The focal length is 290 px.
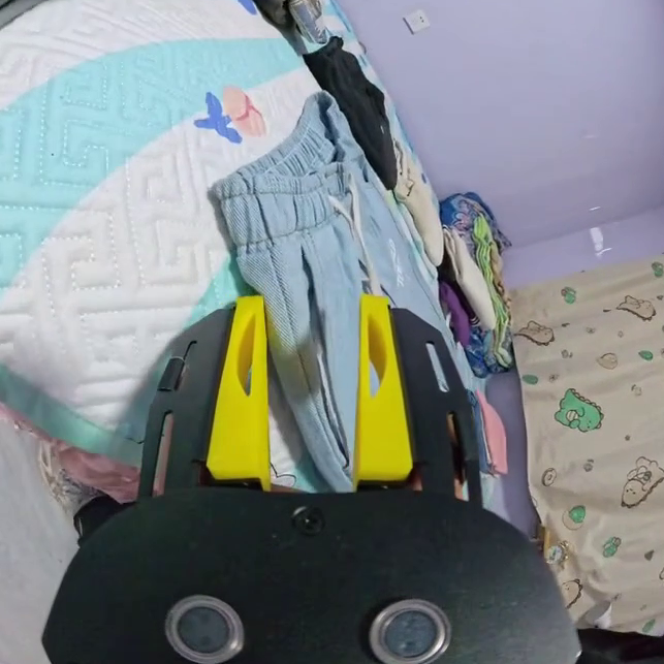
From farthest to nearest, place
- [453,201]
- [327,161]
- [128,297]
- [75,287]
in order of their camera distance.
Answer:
1. [453,201]
2. [327,161]
3. [128,297]
4. [75,287]

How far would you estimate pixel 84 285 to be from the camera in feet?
0.376

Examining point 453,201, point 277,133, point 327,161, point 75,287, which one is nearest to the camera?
point 75,287

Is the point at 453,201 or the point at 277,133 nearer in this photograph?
the point at 277,133

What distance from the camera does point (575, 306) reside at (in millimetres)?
1602

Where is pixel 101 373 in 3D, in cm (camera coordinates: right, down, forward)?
(-12.5, 2.6, 12.8)

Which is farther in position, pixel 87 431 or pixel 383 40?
pixel 383 40

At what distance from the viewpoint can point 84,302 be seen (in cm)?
11.6

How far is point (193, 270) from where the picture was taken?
0.560 ft

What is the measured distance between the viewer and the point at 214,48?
0.189m

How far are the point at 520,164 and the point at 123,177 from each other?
7.748ft

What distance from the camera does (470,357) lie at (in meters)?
1.630

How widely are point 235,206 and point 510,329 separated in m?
2.075

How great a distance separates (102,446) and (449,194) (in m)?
2.312

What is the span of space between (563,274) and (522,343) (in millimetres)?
701

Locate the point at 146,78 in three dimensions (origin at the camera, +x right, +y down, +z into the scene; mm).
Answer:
(-131, -174, 126)

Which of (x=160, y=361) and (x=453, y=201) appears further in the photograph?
(x=453, y=201)

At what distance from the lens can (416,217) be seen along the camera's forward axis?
86.3 cm

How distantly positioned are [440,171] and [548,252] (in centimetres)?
117.0

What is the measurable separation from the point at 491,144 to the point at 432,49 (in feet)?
2.461

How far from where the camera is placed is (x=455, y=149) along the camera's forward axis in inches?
63.89

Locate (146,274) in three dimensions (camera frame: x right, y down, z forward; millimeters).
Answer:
(-107, -31, 143)

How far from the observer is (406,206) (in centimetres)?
82.1
